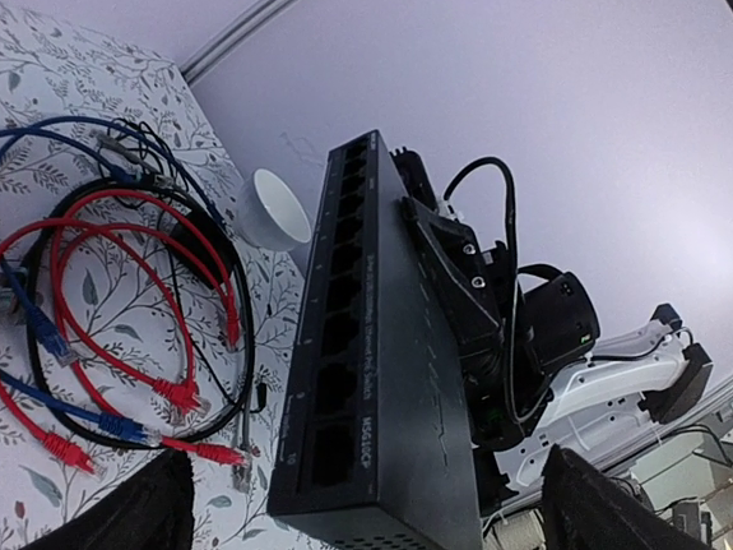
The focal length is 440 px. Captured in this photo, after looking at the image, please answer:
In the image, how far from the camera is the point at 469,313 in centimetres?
20.3

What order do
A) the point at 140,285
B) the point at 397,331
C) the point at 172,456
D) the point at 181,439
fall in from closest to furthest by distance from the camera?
the point at 172,456, the point at 397,331, the point at 181,439, the point at 140,285

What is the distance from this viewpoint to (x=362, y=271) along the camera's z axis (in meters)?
0.12

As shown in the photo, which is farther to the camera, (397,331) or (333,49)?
(333,49)

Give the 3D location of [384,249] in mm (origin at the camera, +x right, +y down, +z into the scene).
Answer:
(5, -7, 127)

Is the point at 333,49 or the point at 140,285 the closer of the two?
the point at 140,285

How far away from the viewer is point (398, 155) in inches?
10.99

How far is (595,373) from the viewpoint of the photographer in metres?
0.35

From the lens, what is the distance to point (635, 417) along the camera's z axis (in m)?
0.43

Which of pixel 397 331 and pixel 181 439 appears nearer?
pixel 397 331

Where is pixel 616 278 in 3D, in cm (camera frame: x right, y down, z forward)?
(41.7, 1.0, 64.6)

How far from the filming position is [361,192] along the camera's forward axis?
0.15 metres

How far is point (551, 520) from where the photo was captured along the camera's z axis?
88mm

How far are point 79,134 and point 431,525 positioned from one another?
44.4 centimetres

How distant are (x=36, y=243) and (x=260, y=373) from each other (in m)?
0.26

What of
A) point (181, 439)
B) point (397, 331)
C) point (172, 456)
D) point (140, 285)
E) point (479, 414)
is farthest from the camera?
point (140, 285)

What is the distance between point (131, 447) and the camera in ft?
0.82

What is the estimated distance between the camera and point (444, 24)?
61.1 centimetres

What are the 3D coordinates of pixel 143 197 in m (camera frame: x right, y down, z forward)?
(-0.208, -0.071, 0.364)

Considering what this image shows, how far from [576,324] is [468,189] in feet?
1.35

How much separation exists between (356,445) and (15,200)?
33.0 cm

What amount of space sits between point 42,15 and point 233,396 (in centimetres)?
49.2

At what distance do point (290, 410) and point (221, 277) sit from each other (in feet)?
1.19
